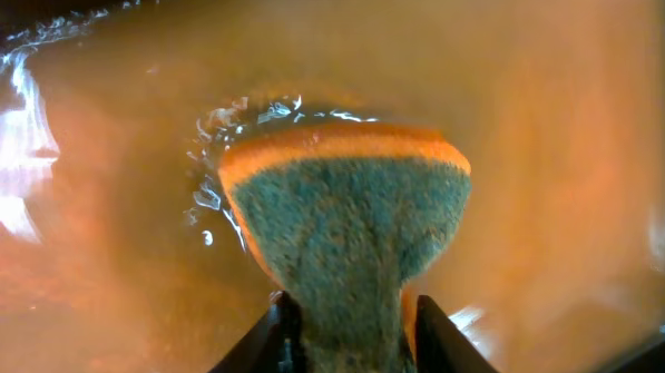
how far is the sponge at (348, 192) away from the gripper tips 1.4 in
